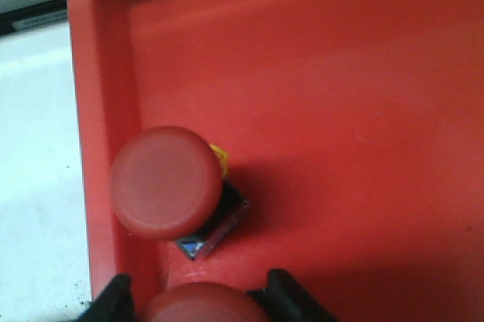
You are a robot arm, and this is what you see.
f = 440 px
The camera sees the red tray at a depth of 22.3 centimeters.
The red button at (167, 171) appears at a camera distance of 14.5 centimeters.
A string stretched from the red tray at (339, 92) to the red button at (167, 171) would measure 12.1 centimeters.
The red button at (167, 171) measures 3.7 centimeters across.
